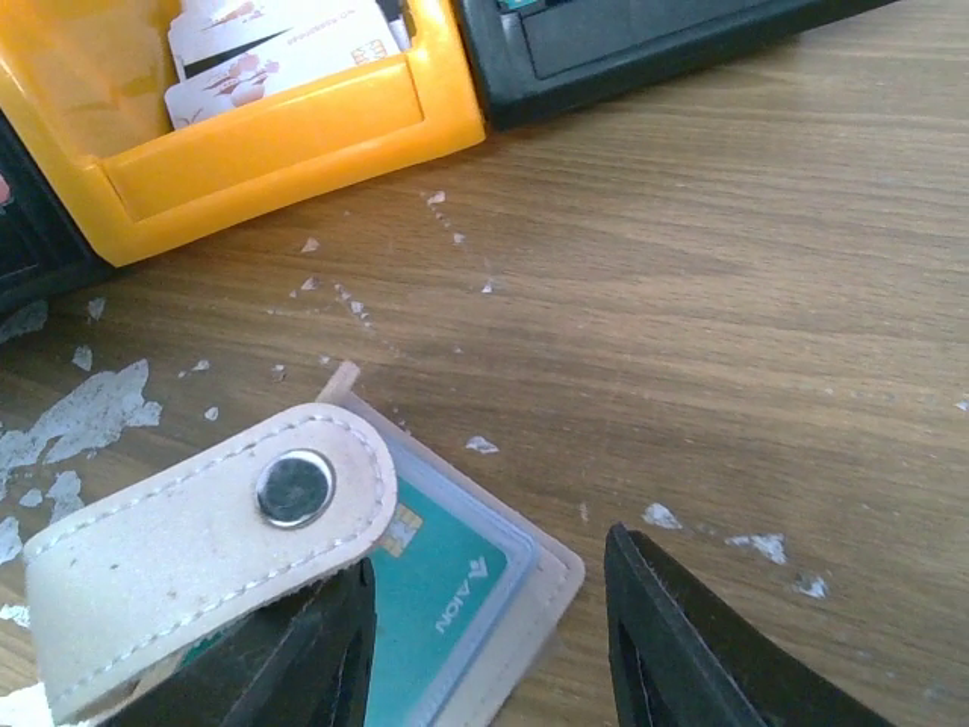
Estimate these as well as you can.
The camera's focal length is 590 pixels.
How far does the camera sit from the beige card holder at pixel [167, 561]?
roughly 6.9 centimetres

I'd like the real length of the beige card holder at pixel [167, 561], please.
roughly 4.6 centimetres

